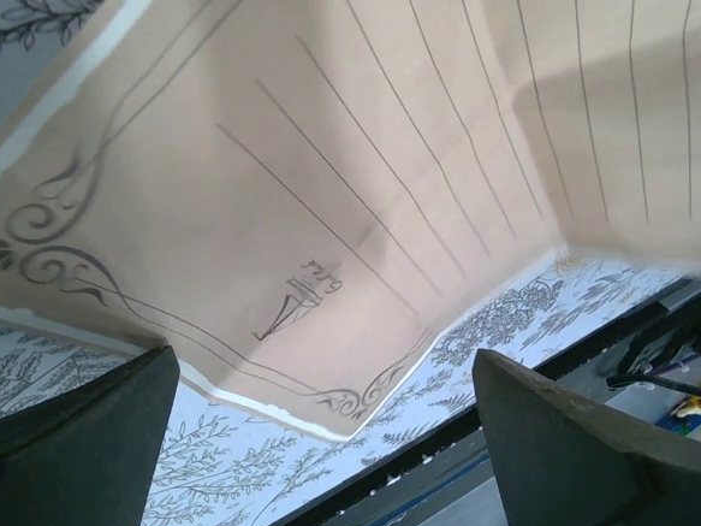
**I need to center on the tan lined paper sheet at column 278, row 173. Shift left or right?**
Left

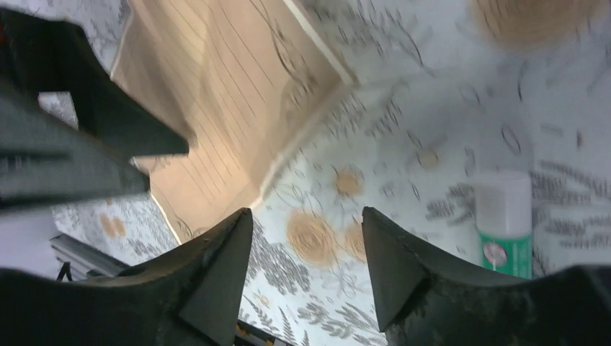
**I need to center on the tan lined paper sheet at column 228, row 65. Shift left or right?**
Left

